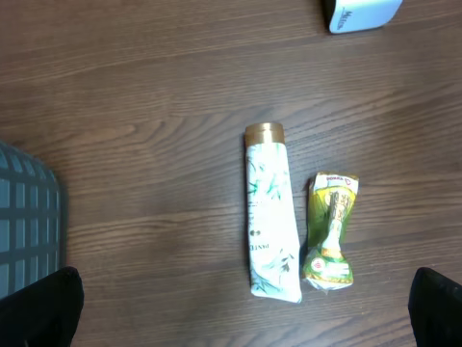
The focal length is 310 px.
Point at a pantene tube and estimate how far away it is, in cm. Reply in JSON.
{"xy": [271, 222], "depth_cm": 36.0}
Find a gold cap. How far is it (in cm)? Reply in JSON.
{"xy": [263, 133], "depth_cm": 37.6}
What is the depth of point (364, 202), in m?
0.411
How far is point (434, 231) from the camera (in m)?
0.408
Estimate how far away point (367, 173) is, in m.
0.416
